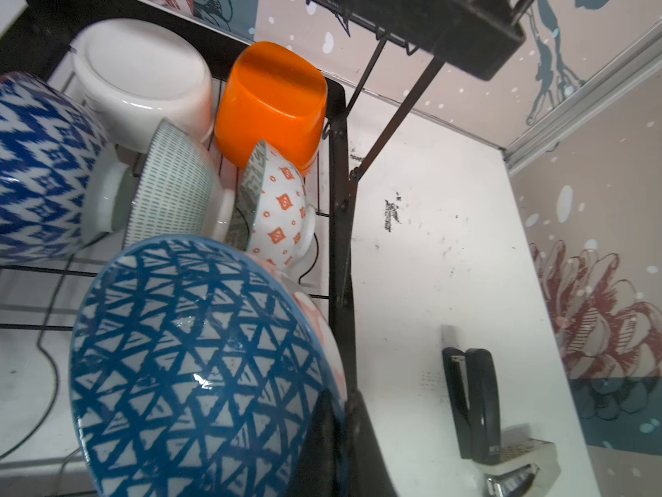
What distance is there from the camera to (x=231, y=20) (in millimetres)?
425

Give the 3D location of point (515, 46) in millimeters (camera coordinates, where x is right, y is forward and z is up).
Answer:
(71, 104, 73)

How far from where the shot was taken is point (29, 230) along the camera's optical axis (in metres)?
0.16

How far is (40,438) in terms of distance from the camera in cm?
19.2

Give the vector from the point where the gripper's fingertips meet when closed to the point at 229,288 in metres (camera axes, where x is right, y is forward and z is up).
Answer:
(-0.050, 0.039, 0.032)

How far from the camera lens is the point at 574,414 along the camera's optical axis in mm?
374

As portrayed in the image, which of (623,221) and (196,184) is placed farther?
(623,221)

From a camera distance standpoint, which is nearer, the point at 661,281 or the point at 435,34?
the point at 435,34

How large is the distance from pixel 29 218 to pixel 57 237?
0.059 ft

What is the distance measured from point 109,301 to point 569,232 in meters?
0.64

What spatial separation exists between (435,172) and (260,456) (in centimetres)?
44.2

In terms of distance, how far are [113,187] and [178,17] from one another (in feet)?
0.67

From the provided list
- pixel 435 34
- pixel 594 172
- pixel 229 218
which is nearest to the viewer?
pixel 435 34

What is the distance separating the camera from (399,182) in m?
0.42

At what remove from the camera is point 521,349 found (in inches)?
15.13

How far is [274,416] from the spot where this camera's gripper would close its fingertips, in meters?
0.06

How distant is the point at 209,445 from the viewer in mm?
136

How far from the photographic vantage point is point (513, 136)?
1.905 ft

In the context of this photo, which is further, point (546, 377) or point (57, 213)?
point (546, 377)

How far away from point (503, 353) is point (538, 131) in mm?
442

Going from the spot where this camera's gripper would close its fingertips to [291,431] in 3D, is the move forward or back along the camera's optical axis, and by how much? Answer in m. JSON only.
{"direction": "forward", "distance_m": 0.034}

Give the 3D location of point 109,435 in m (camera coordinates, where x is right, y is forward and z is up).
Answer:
(-0.093, 0.122, -0.074)

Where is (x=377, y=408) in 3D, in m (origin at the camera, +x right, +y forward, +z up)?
(0.047, 0.281, -0.151)

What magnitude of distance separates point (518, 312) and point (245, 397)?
42.0cm

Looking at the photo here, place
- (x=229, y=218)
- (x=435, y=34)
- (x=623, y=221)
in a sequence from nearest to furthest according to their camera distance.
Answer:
(x=435, y=34)
(x=229, y=218)
(x=623, y=221)

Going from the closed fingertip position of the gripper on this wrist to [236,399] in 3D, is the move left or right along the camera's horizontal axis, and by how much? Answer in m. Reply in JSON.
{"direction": "left", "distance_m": 0.049}

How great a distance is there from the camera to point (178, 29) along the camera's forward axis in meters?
0.29
